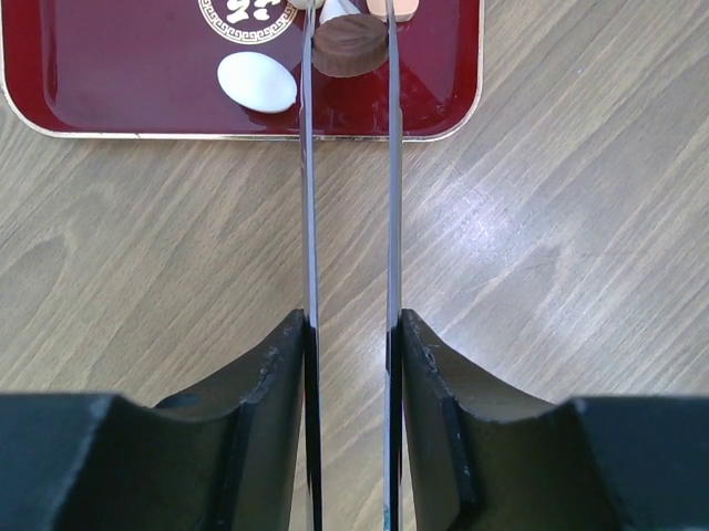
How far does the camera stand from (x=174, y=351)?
0.245 m

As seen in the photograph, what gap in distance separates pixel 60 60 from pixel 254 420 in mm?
255

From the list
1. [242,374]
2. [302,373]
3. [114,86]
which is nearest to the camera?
[242,374]

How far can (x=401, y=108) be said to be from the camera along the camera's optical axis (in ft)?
0.767

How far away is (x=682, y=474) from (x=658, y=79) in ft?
0.911

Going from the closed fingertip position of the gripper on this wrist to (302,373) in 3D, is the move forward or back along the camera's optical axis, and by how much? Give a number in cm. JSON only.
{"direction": "back", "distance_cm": 1.9}

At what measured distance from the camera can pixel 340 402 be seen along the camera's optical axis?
0.812ft

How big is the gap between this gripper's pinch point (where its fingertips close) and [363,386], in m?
0.111

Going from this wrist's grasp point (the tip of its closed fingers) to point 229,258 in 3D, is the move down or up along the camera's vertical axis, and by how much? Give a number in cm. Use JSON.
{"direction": "up", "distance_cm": 2.2}

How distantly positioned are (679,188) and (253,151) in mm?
239

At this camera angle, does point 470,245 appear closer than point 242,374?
No

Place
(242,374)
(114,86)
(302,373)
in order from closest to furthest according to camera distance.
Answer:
(242,374) → (302,373) → (114,86)

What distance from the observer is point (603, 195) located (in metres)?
0.241

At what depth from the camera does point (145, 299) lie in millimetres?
243

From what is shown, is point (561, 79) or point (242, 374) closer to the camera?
point (242, 374)

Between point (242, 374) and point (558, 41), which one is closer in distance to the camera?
point (242, 374)

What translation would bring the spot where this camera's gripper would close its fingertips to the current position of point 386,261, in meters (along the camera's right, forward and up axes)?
(0.018, 0.093, 0.020)

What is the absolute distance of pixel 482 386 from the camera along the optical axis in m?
0.083

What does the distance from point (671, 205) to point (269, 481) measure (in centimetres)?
26.2

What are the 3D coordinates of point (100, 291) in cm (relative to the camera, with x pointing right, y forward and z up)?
(-14.5, 24.3, -1.5)

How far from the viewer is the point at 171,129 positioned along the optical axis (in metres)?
0.234

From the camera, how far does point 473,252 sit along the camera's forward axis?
0.796 feet

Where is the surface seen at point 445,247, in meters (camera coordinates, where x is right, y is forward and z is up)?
(0.050, 0.242, 0.010)

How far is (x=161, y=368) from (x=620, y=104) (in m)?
0.298

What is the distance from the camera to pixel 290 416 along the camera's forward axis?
0.355 ft

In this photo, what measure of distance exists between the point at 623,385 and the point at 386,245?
16.0 centimetres

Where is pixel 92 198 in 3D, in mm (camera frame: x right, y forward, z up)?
(-147, 239, 37)
